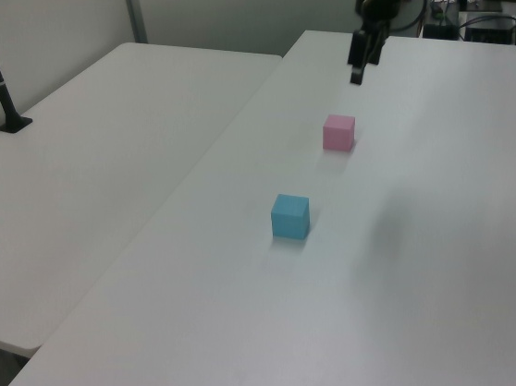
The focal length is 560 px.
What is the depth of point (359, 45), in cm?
95.0
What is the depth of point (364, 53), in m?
0.952
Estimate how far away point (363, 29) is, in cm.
95.7
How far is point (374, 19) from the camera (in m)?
0.946
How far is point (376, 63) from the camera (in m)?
1.075
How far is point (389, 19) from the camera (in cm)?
95.0
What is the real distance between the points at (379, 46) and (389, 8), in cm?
12.3
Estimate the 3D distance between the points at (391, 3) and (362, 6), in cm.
4.9
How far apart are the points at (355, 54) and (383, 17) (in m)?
0.078
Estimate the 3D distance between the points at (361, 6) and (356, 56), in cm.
8.6
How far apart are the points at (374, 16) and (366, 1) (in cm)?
2.8
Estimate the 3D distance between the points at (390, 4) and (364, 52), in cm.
8.7
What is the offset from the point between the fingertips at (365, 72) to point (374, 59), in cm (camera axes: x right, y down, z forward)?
2.0, -3.0, 2.6
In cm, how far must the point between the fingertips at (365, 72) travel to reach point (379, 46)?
5.7
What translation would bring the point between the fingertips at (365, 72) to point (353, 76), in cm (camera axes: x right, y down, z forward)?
-3.0, 1.6, -4.8
